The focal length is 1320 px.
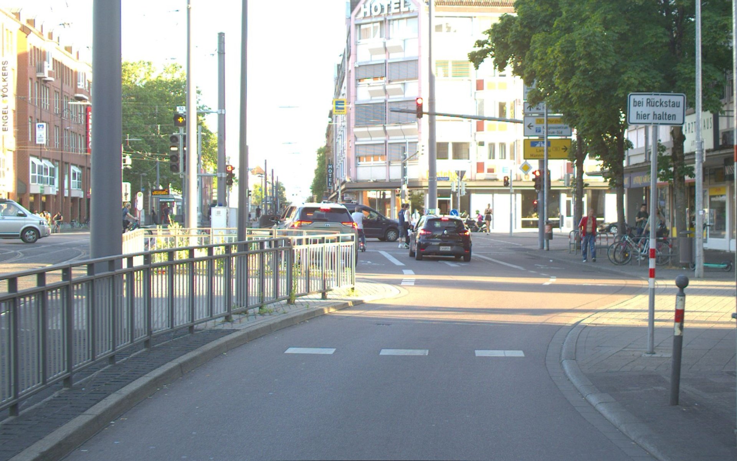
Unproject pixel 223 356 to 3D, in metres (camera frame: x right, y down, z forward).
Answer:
(-1.43, 1.30, 13.20)

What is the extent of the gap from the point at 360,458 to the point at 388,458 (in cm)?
18

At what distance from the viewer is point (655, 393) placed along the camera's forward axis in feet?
35.9

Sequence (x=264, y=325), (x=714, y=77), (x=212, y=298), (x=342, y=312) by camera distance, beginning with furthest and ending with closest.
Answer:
(x=714, y=77)
(x=342, y=312)
(x=264, y=325)
(x=212, y=298)

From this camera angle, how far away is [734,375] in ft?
39.9

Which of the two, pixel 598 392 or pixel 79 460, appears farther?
pixel 598 392

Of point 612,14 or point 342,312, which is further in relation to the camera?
point 612,14

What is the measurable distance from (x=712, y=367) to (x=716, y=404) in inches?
102

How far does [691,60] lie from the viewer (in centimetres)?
3339

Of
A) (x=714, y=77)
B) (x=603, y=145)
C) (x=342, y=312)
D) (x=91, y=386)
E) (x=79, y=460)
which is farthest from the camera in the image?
(x=603, y=145)

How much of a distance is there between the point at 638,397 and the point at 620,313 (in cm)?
893

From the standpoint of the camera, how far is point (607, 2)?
33.2m

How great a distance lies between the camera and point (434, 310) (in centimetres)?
1978

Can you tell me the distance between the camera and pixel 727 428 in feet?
27.5

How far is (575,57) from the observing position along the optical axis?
1273 inches

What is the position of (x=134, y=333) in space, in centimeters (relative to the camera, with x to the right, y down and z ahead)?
(-211, 98, 1202)

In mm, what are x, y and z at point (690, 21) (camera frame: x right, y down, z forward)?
(8183, -5111, 33175)

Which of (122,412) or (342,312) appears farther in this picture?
(342,312)

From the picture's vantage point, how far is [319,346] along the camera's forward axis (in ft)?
48.5

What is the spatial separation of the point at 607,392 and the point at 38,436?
5034 mm

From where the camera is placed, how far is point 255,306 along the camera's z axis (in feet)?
54.0

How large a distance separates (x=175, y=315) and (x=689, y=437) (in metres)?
6.24

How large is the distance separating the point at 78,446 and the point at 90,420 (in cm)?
76
